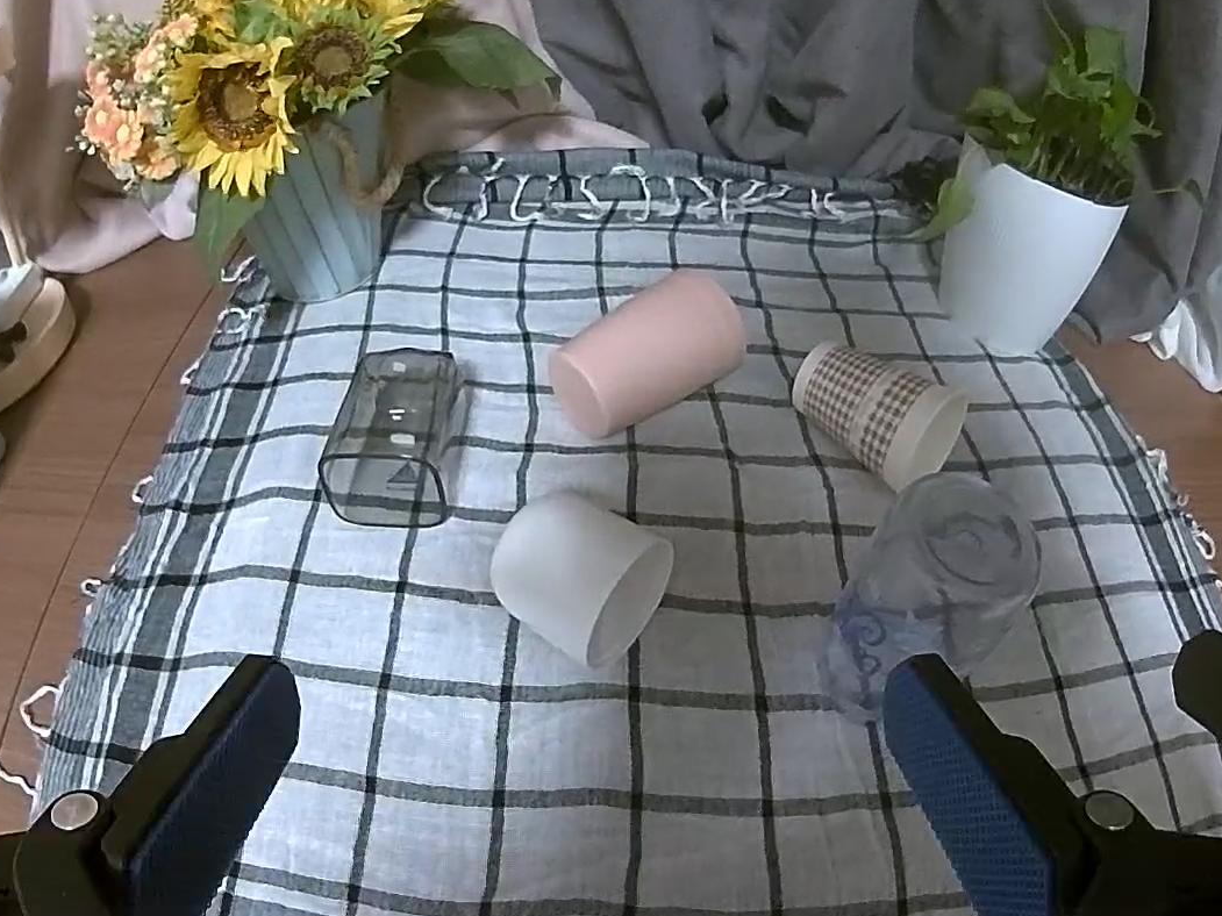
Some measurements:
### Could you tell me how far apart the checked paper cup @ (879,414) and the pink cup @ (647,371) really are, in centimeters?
It comes to 13.7 centimeters.

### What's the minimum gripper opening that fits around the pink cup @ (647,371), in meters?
0.069 meters, roughly.

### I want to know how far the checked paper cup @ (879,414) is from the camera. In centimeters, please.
Estimated at 38.5 centimeters.

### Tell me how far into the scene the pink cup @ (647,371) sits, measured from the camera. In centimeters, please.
It's 41.2 centimeters away.

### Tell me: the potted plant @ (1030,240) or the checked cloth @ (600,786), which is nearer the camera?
That's the checked cloth.

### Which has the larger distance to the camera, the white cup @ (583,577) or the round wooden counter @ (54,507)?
That's the round wooden counter.

